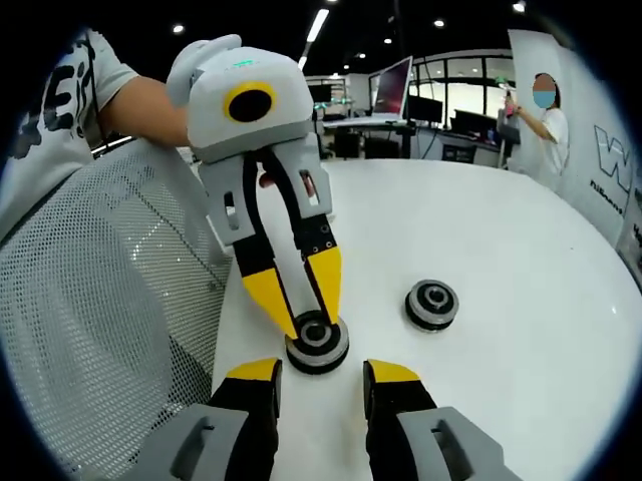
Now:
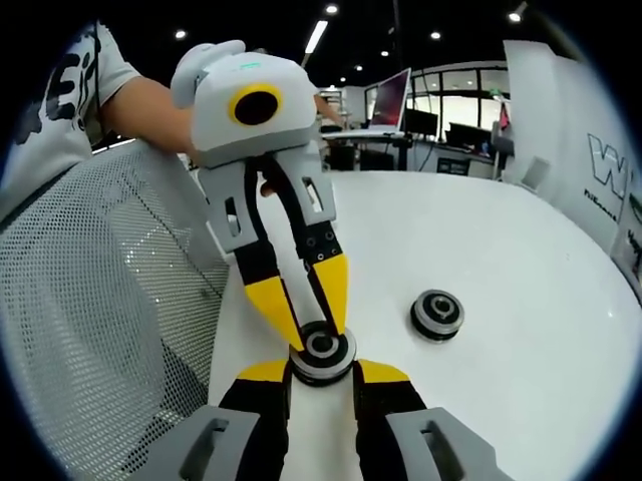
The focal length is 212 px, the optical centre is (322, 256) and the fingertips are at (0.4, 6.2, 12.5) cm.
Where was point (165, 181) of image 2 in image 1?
[167, 176]
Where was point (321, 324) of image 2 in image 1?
[316, 313]
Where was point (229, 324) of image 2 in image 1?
[231, 314]
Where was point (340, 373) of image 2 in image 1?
[332, 360]
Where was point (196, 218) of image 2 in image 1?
[198, 211]
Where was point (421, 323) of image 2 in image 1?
[415, 313]
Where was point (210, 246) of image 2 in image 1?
[212, 238]
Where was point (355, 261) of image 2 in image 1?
[351, 250]
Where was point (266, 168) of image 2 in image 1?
[265, 161]
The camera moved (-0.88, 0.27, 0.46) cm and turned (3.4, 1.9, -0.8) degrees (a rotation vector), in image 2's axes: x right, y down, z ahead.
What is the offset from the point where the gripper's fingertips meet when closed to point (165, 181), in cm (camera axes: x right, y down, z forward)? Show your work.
Same point in image 1: (167, 176)
Lens distortion: too large to triangulate
Depth ≈ 17.7 cm
Right of the camera ≈ -17.5 cm
Down from the camera ≈ -8.2 cm
From the fingertips = (right, down, depth) − fingertips = (-17.5, -8.2, 17.7) − (0.4, 6.2, 12.5) = (-17.9, -14.4, 5.2) cm
Would the fingertips close on that exact spot? no
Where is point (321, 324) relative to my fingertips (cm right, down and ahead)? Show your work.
Same point in image 1: (316, 313)
Lens distortion: small
With the camera's turn undone = (316, 313) rotated by (-3.4, -1.9, 0.8) degrees = (308, 327)
Shift in x = 308 − 321 = -13 px
Pixels from centre = 308 − 322 = -14 px
Depth = (focal length × move right − pixels from centre × move ahead) / shift = (212 × (-0.88) − (-14) × 0.46) / (-13) = (-186.56 − (-6.44)) / (-13) = -180.12 / (-13) = 13.9 cm
Right of the camera = (x − centre x) × depth / focal length = (321 − 322) × 13.9 / 212 = -0.1 cm
Down from the camera = (y − centre y) × depth / focal length = (324 − 256) × 13.9 / 212 = 4.5 cm
From the fingertips = (right, down, depth) − fingertips = (-0.1, 4.5, 13.9) − (0.4, 6.2, 12.5) = (-0.5, -1.7, 1.4) cm
Would the fingertips close on that exact spot? maybe
